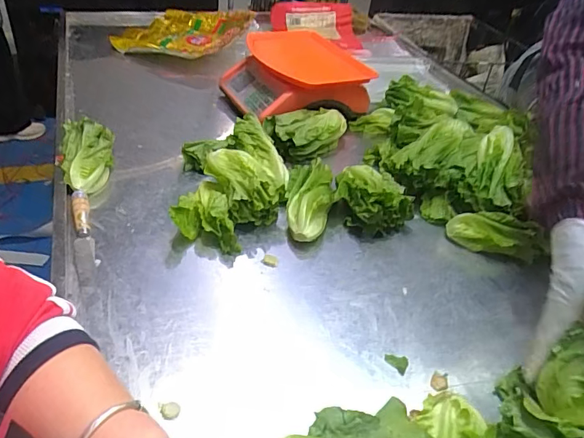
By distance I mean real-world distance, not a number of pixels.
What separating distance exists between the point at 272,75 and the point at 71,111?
0.44 m

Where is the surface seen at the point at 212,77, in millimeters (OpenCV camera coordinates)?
(-209, -371, 1170)

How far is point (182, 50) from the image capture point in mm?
1253

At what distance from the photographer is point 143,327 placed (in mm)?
561

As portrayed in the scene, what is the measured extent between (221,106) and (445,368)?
2.508 feet

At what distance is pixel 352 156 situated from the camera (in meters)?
1.02

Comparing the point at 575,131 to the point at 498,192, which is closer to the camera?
the point at 575,131

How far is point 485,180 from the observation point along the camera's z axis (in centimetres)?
78.2

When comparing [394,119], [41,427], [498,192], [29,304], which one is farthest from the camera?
[394,119]

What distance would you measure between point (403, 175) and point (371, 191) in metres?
0.13

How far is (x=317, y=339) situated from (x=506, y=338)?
0.890 ft

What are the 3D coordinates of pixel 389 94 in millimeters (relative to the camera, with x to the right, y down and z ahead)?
(236, -304, 1117)

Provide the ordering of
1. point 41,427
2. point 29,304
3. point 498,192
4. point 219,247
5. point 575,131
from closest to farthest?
point 41,427, point 29,304, point 575,131, point 219,247, point 498,192

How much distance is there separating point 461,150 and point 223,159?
0.45m

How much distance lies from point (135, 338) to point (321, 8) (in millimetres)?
1351

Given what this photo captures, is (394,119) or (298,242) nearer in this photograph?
(298,242)

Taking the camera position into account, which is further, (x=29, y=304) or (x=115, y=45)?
(x=115, y=45)

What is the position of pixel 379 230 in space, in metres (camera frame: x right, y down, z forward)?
(0.144, 0.019, 0.758)

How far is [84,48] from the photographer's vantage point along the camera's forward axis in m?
1.28

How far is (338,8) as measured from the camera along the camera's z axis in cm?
160.1

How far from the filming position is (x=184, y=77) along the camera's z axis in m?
1.18

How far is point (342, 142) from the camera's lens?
101.3cm

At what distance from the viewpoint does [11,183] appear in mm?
1993
